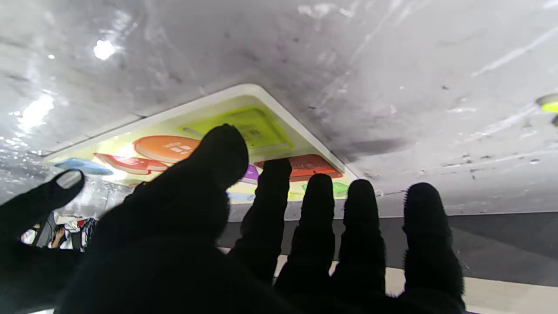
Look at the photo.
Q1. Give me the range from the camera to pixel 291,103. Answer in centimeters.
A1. 10.0

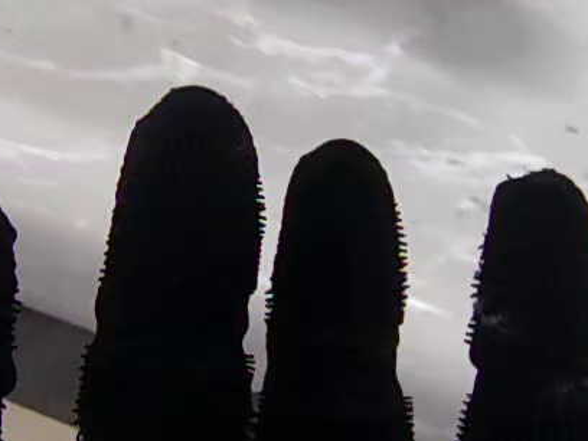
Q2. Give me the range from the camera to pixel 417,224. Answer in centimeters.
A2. 20.1

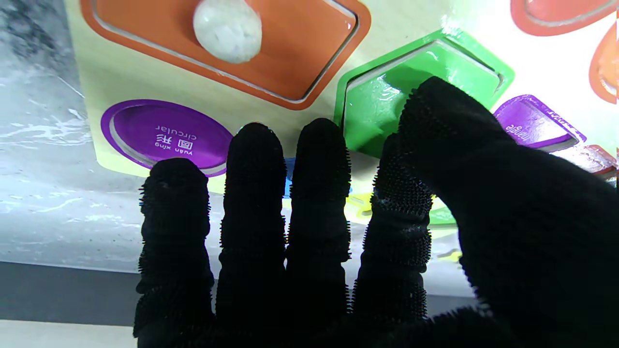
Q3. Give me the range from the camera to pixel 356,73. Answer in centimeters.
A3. 7.6

